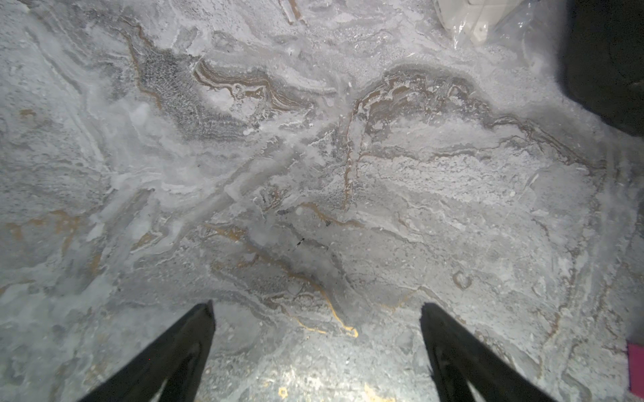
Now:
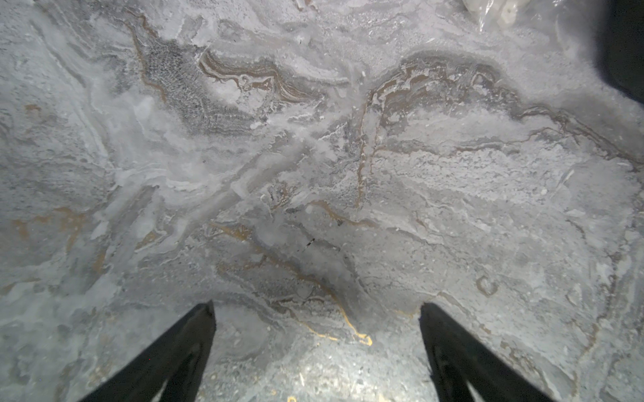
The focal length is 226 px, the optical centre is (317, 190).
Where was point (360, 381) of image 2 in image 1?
[347, 371]
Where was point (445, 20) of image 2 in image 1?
[424, 37]
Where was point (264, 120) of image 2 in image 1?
[256, 126]
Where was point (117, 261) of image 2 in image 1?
[113, 262]
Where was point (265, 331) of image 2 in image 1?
[257, 326]
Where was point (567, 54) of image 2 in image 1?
[532, 70]
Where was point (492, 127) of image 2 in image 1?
[467, 135]
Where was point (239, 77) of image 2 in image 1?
[233, 86]
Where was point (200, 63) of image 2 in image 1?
[195, 72]
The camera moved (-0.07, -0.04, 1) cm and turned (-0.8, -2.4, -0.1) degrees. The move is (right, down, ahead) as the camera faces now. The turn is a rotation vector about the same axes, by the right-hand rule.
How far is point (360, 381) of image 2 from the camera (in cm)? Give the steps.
Match in image 1: (347, 371)
Lens distortion: small, but non-square pixels can throw off triangulation
Estimated depth ≈ 13.2 cm
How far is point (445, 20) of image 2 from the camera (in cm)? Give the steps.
Match in image 1: (424, 37)
Lens distortion: small, but non-square pixels can throw off triangulation
Estimated depth ≈ 17.6 cm
